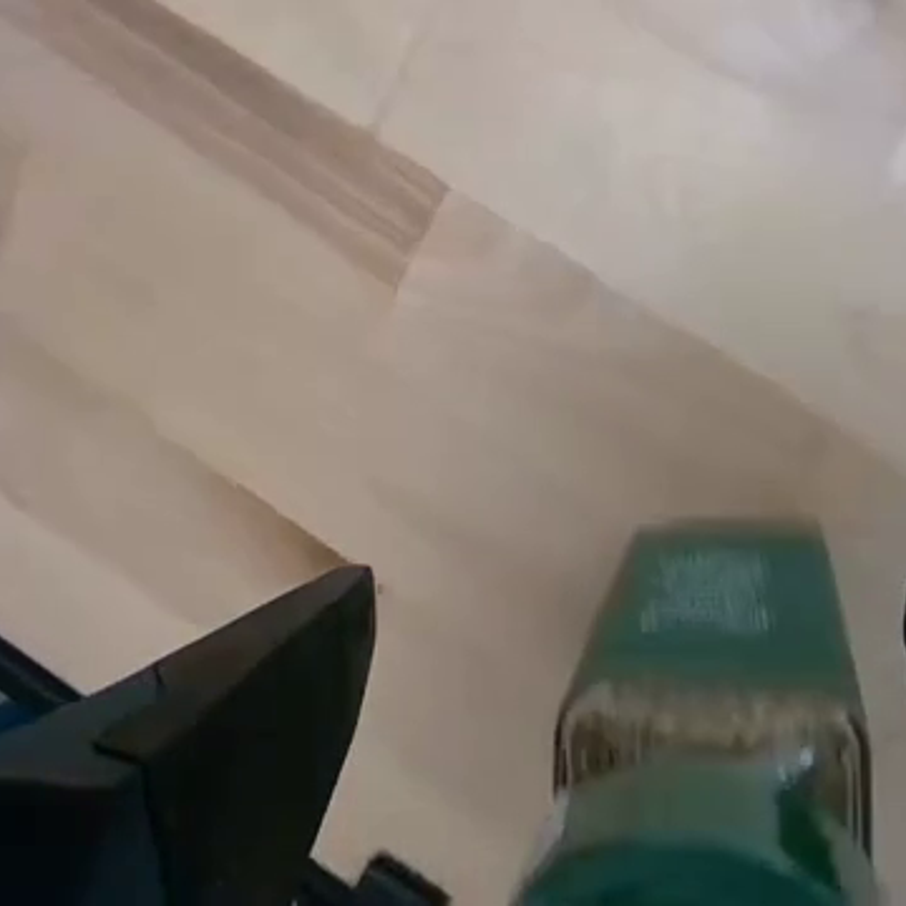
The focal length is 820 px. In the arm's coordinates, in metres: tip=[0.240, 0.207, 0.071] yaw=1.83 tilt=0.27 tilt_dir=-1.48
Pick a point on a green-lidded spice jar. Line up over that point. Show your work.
Green-lidded spice jar: pixel (768, 721)
Where the gripper would land: (706, 440)
Error right in the image ≈ 0.017 m
Error up in the image ≈ -0.014 m
Image right, in the arm's axes = (cos(yaw), sin(yaw)) = (cos(1.83), sin(1.83)) = (-0.256, 0.967)
Image up, in the arm's axes = (-sin(yaw), cos(yaw)) = (-0.967, -0.256)
Move = error right × image right + error up × image up = 0.017 × (-0.256, 0.967) + (-0.014) × (-0.967, -0.256) = (0.009, 0.020) m
Goal = tip + move = (0.240, 0.207) + (0.009, 0.020) = (0.249, 0.227) m
Distance to move = √(0.009² + 0.020²) = 0.022 m
Lined up before moving (within 0.02 m)? 0.022 ≥ 0.02, so no
